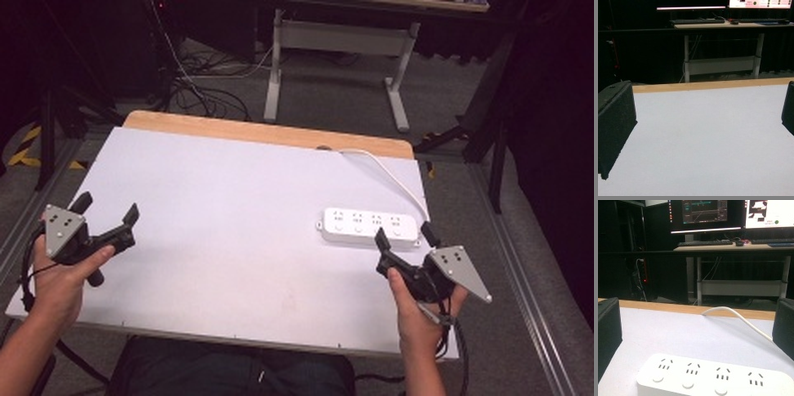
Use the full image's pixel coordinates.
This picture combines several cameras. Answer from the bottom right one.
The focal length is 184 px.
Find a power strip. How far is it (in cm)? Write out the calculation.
Position in the image: (717, 379)
Edge pixels: (638, 374), (786, 374)
Size in pixels = 786 - 638 = 148 px
Real size ~ 20.2 cm
Distance from the camera = focal length * real size / size in pixels = 184 * 20.2 / 148 = 25.1 cm
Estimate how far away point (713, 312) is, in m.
0.506
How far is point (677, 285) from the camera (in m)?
2.316
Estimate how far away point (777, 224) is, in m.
1.505
